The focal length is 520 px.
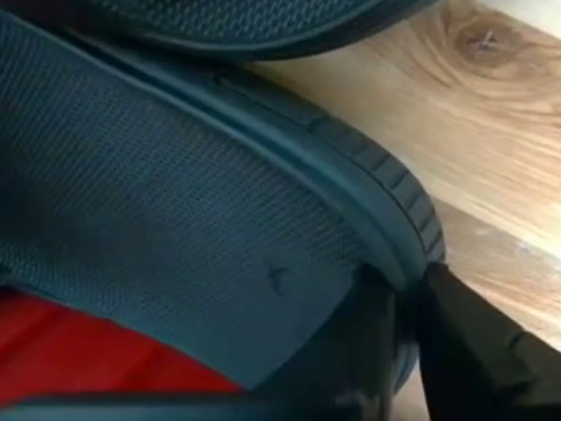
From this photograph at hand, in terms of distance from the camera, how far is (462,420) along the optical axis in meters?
0.067

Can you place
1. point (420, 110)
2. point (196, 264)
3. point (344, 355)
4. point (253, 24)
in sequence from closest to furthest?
point (344, 355), point (253, 24), point (420, 110), point (196, 264)

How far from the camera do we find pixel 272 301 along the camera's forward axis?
0.137 m

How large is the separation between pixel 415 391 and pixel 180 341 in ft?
0.239

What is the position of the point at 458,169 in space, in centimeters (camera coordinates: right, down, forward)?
(4.2, -1.0, 11.7)

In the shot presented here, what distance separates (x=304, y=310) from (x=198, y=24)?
71 mm

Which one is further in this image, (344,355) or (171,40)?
(171,40)

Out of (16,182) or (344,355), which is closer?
(344,355)

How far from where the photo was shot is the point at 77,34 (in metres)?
0.116

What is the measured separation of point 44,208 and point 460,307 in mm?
123

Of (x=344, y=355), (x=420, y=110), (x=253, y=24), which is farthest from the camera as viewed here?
(x=420, y=110)

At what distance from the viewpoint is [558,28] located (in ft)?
0.306

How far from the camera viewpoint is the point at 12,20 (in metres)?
0.126

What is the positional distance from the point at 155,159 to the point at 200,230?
0.021 meters

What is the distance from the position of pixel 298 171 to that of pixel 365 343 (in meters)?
0.045

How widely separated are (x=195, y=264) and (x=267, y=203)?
32mm

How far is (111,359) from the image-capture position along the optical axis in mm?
161

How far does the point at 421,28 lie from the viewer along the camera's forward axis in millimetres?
106

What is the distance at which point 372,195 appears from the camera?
10.1 cm

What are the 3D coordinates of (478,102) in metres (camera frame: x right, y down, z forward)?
(0.043, -0.024, 0.108)

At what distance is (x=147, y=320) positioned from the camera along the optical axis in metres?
0.163

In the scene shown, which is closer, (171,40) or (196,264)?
(171,40)

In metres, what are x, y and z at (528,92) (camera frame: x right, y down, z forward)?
(0.052, -0.025, 0.102)
